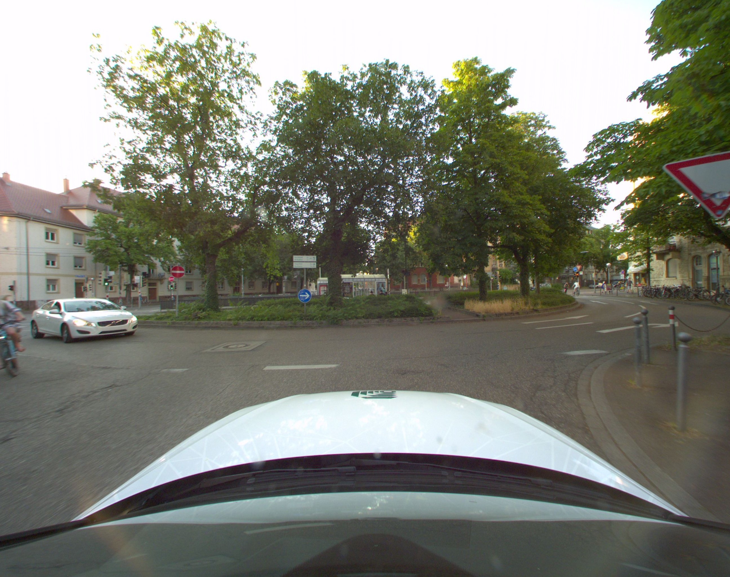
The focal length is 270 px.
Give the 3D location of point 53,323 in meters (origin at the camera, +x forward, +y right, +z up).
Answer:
(9.49, -11.00, -1.25)

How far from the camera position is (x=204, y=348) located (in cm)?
738

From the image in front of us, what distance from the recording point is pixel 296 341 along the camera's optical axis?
810 cm

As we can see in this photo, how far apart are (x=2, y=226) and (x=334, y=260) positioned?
40.2 metres

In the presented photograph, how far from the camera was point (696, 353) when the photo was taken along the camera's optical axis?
5.60 metres

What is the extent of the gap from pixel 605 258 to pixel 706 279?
174ft

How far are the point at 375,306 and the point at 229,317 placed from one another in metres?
6.72

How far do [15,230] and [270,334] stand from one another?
40.3 metres

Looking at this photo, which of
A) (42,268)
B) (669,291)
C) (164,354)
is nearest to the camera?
(164,354)

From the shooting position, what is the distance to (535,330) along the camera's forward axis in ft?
29.3

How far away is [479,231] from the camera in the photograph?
15881 millimetres

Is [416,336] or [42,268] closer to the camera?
[416,336]

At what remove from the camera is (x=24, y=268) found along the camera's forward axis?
98.2 feet

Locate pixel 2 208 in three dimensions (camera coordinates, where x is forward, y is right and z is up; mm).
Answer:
(29366, -39495, 8361)

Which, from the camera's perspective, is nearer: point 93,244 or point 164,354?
point 164,354

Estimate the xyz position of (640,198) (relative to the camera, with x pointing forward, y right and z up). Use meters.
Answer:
(5.12, 5.06, 1.64)

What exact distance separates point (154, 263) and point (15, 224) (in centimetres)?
1690

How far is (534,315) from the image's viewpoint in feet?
44.1

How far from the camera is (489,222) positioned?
1319 centimetres

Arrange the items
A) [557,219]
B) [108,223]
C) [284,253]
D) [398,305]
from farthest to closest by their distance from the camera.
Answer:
1. [284,253]
2. [108,223]
3. [557,219]
4. [398,305]

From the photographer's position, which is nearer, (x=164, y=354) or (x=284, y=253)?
(x=164, y=354)

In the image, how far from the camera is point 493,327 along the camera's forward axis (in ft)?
31.8

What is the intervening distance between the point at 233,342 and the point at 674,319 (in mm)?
10979
